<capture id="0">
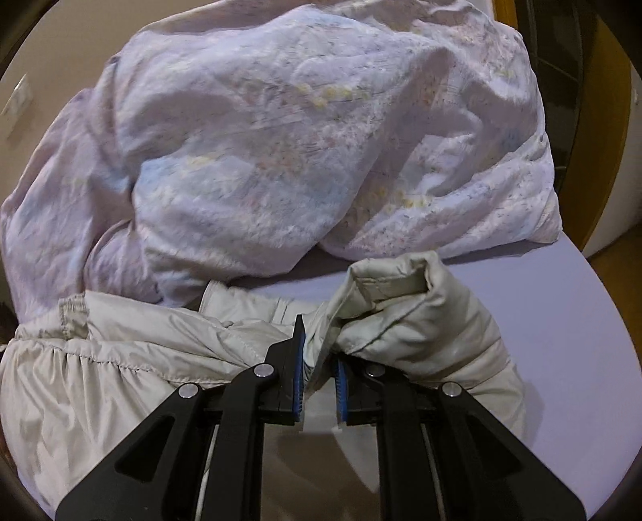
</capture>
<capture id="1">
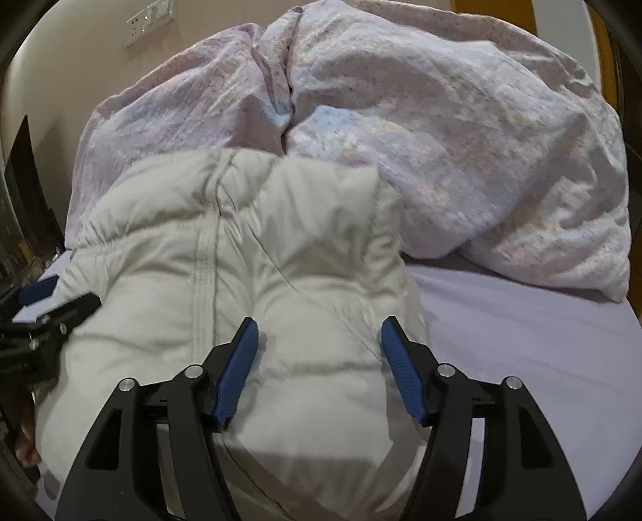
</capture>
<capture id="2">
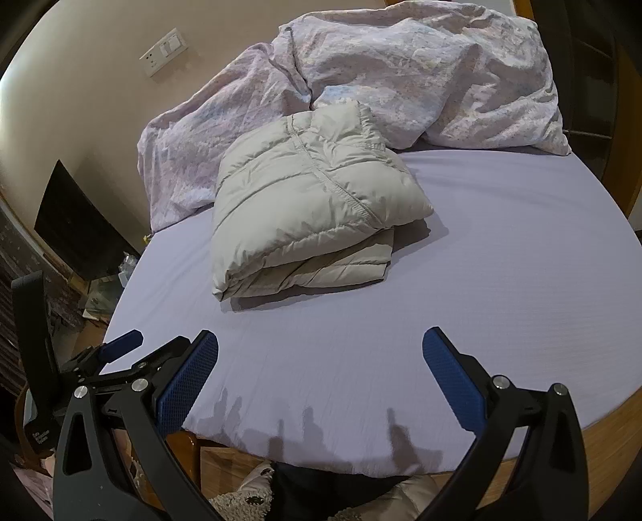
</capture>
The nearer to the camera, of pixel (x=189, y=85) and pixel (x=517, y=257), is pixel (x=517, y=257).
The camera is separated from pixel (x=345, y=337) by 26.7 centimetres.
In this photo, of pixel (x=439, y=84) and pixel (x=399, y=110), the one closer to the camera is pixel (x=439, y=84).
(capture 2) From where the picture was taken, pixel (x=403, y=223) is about 28.8 centimetres away.
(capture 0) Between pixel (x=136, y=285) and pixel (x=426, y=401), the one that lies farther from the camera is pixel (x=136, y=285).
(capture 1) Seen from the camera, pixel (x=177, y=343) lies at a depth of 9.8 centimetres.
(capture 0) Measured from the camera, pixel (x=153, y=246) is 22.1 centimetres away.
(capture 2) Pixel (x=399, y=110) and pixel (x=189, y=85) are 57.0 centimetres apart.
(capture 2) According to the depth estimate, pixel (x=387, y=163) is 30.5 centimetres from the camera.
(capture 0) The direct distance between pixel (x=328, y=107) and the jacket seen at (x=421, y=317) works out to 16.9 centimetres.
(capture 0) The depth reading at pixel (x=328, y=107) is 16.5 centimetres.
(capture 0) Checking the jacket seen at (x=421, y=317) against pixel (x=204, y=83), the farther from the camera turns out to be pixel (x=204, y=83).
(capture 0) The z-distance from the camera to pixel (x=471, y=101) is 16.5 centimetres.
